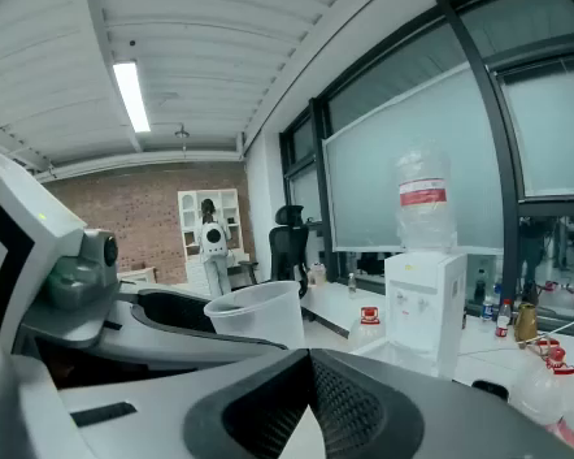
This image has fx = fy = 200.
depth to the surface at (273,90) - 229 centimetres
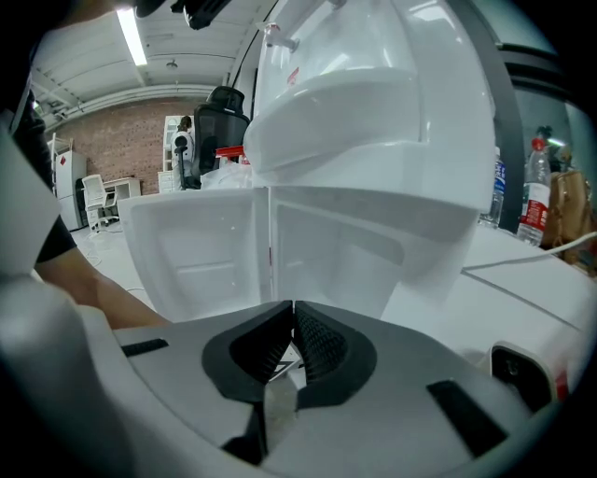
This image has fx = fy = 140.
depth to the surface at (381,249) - 26 centimetres
